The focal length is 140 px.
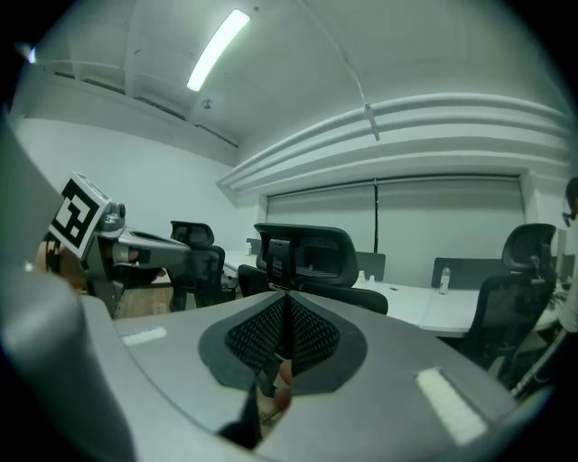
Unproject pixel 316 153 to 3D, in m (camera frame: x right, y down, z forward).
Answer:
(0.320, -0.886, 1.483)

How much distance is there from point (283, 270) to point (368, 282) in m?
0.995

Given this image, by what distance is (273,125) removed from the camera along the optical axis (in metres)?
2.157

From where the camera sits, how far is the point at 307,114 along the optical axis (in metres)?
1.686

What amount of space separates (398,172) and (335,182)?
712 millimetres

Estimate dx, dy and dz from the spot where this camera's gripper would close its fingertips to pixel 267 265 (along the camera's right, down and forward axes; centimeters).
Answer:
(-4.7, 3.9, 22.2)

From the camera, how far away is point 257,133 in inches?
96.21

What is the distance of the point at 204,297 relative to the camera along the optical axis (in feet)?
2.818

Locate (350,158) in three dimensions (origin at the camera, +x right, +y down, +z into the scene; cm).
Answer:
(64.5, -73.9, 127.3)

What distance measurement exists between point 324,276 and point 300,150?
4.444 feet

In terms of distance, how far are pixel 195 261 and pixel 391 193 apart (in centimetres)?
181.0

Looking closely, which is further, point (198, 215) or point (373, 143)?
point (198, 215)

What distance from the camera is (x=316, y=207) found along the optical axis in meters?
1.771

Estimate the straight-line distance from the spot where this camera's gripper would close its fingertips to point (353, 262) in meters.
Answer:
0.287

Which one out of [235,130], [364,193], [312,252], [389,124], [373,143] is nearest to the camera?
[312,252]

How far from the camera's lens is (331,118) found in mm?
872

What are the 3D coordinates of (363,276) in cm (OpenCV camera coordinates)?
(61.1, 39.9, 101.4)

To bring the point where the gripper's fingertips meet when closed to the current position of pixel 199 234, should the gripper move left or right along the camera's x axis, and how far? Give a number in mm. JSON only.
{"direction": "left", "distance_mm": 598}

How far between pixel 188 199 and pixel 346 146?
8.253ft

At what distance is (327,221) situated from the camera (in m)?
1.654

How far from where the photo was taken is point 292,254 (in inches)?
12.36

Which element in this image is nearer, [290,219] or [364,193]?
[364,193]

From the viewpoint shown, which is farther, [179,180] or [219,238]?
[219,238]

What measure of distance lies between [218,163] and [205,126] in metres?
0.864

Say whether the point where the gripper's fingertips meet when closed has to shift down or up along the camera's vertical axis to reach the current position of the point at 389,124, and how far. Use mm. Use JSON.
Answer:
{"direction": "up", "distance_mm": 847}

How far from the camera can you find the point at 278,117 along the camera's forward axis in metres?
2.057

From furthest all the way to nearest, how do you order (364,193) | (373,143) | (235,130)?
(235,130), (364,193), (373,143)
